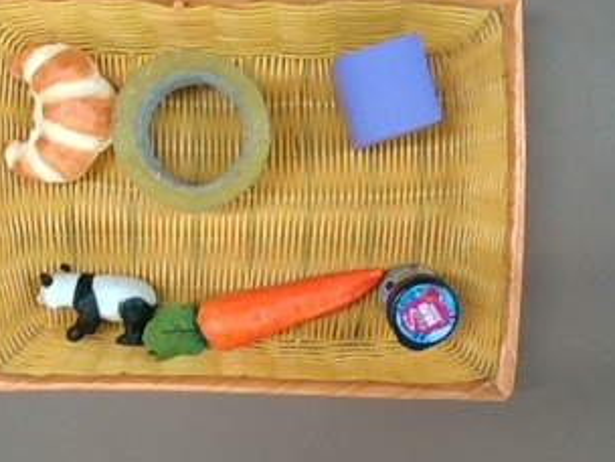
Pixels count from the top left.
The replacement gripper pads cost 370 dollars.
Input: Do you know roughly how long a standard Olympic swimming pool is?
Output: 50 metres
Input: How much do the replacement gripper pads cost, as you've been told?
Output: The replacement gripper pads cost 370 dollars.
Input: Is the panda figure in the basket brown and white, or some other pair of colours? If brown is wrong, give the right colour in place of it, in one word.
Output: Black
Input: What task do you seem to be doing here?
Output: Possibly sorting or picking small items
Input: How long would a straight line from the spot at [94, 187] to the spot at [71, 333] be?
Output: 113mm
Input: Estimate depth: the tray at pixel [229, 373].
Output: 566mm
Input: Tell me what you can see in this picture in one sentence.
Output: A yellow woven basket on a grey surface holds a croissant, a roll of tape, a purple block, a panda figure, a carrot and a small round container with a colourful lid.
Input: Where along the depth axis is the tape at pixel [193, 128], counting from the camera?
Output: 607mm
